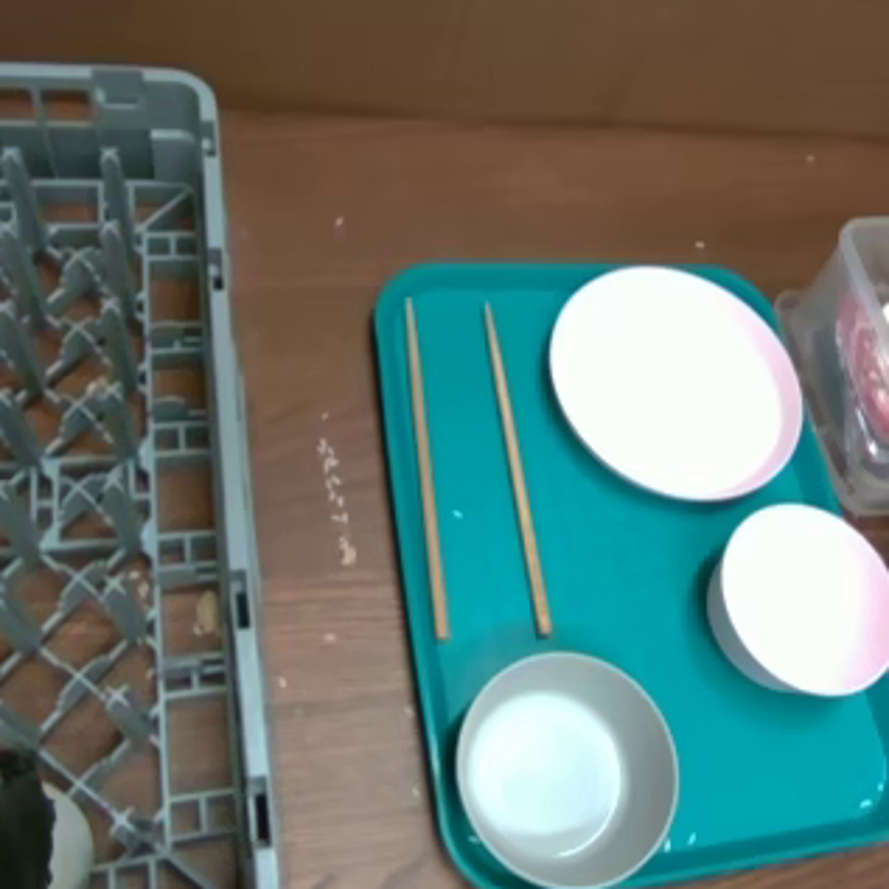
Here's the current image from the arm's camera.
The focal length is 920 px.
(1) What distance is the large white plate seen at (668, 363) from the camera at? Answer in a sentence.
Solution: The large white plate seen at (668, 363) is at a depth of 65.2 cm.
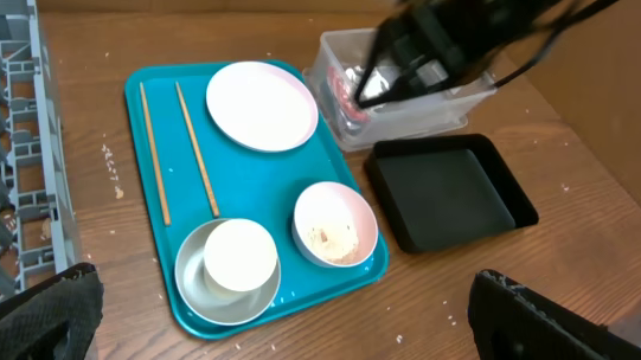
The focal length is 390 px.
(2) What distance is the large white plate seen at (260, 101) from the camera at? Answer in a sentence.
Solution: The large white plate seen at (260, 101) is at a depth of 64.5 cm.
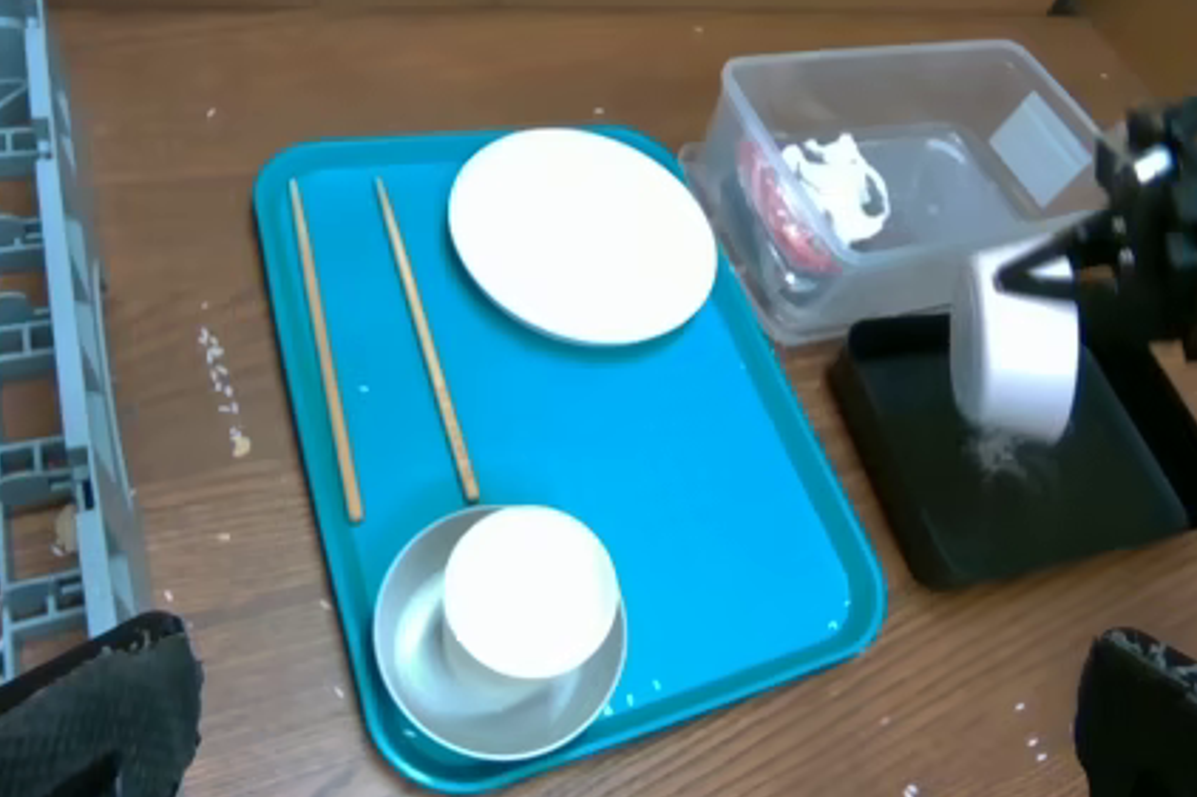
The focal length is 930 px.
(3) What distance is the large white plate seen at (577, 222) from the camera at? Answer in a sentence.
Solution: The large white plate seen at (577, 222) is at a depth of 64.6 cm.
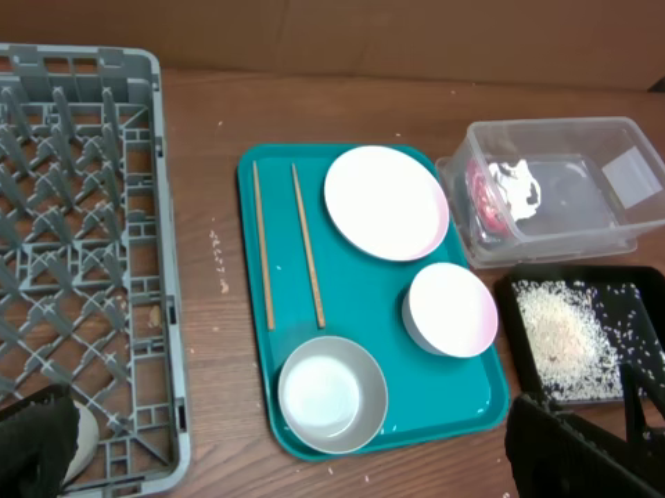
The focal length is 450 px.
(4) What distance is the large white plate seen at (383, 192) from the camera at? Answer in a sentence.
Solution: The large white plate seen at (383, 192) is at a depth of 65.3 cm.
